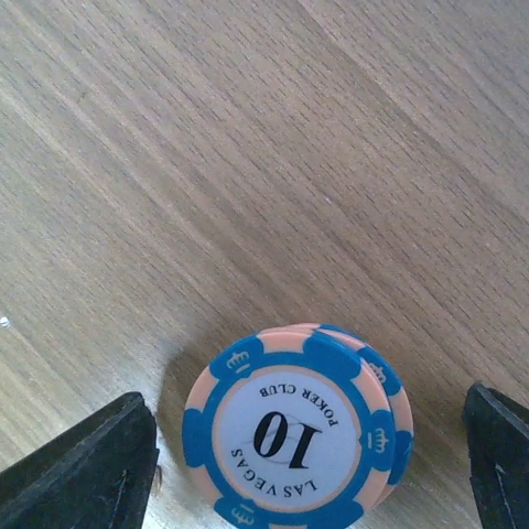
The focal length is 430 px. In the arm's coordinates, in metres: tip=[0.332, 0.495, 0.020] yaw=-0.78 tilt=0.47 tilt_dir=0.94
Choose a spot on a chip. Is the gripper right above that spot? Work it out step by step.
Chip: pixel (288, 427)
Where the gripper would land: (310, 414)
Error right in the picture ≈ -0.003 m
Error up in the picture ≈ 0.003 m
Picture right, in the arm's axes = (cos(yaw), sin(yaw)) = (cos(-0.78), sin(-0.78)) = (0.711, -0.703)
Picture up, in the arm's axes = (-sin(yaw), cos(yaw)) = (0.703, 0.711)
Move = error right × picture right + error up × picture up = -0.003 × (0.711, -0.703) + 0.003 × (0.703, 0.711) = (0.000, 0.004) m
New position = tip + move = (0.332, 0.495) + (0.000, 0.004) = (0.332, 0.499) m
Distance to move = √(0.000² + 0.004²) = 0.004 m
Lined up (within 0.02 m)? 0.004 < 0.02, so yes
